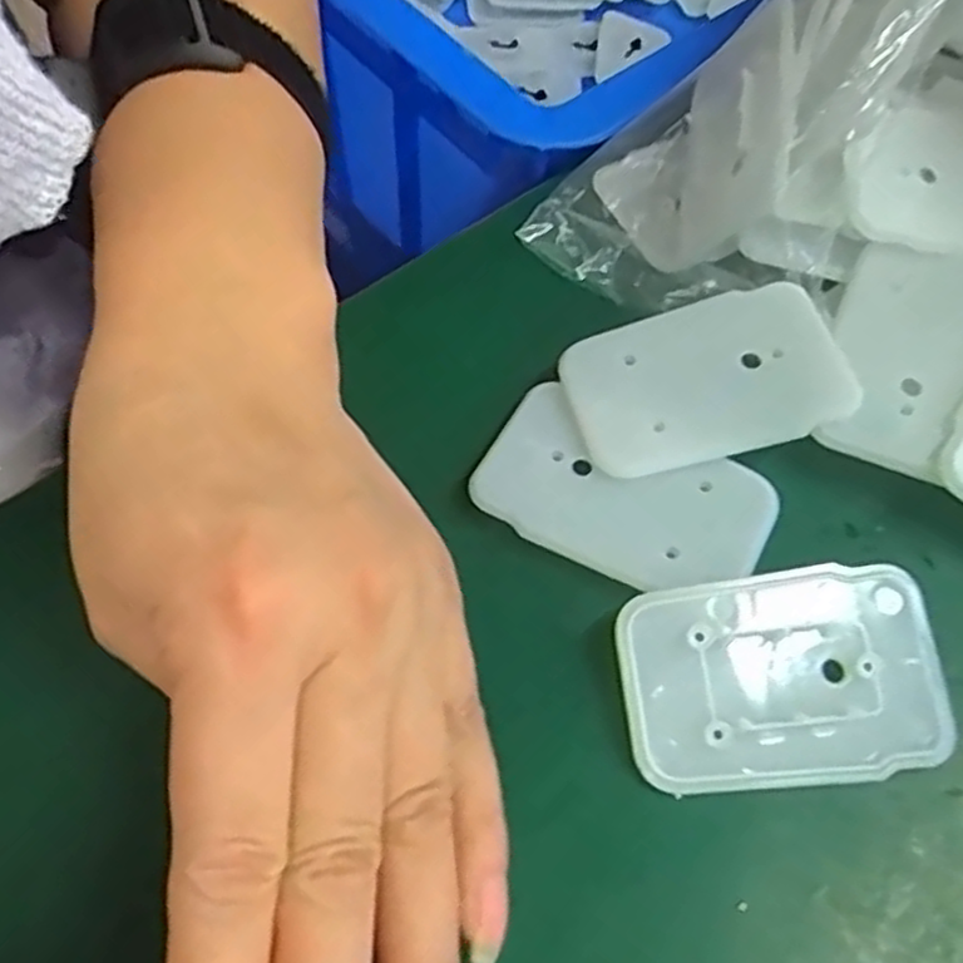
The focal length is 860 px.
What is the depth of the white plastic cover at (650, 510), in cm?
20.9
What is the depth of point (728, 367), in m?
0.21
